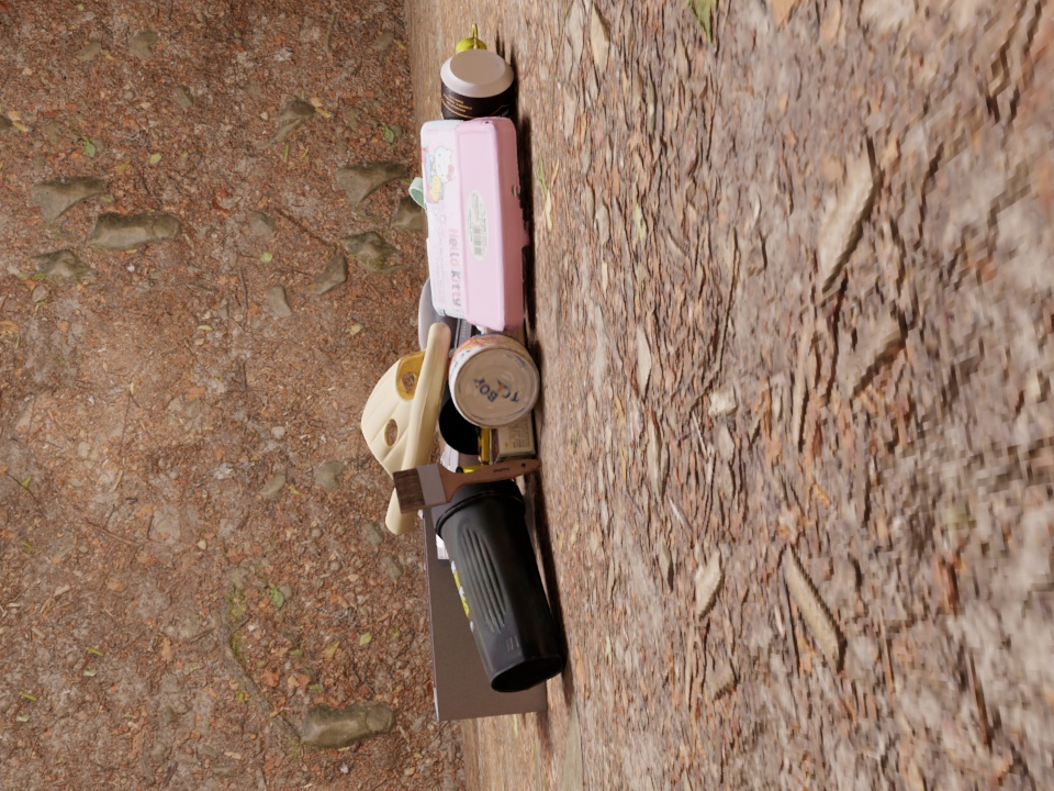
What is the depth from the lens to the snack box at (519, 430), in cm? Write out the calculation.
Edge pixels: (506, 331), (513, 459)
Real span parallel to the image plane ≈ 13.8 cm
Span in the image = √((513 − 506)² + (459 − 331)²) = 128 px
Focal length ≈ 1010 px
Distance = focal length × real span ÷ span in the image = 1010 × 13.8 ÷ 128 = 108.9 cm
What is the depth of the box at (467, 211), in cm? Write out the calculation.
Edge pixels: (474, 118), (490, 330)
Real span parallel to the image plane ≈ 20.9 cm
Span in the image = √((490 − 474)² + (330 − 118)²) = 213 px
Distance = focal length × real span ÷ span in the image = 1010 × 20.9 ÷ 213 = 99.1 cm
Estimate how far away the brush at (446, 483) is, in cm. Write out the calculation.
Edge pixels: (396, 493), (539, 461)
Real span parallel to the image plane ≈ 14.2 cm
Span in the image = √((539 − 396)² + (493 − 461)²) = 147 px
Distance = focal length × real span ÷ span in the image = 1010 × 14.2 ÷ 147 = 97.6 cm
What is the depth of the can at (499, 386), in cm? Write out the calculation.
Edge pixels: (494, 333), (494, 428)
Real span parallel to the image plane ≈ 9.1 cm
Span in the image = 428 − 333 = 95 px
Distance = focal length × real span ÷ span in the image = 1010 × 9.1 ÷ 95 = 96.7 cm
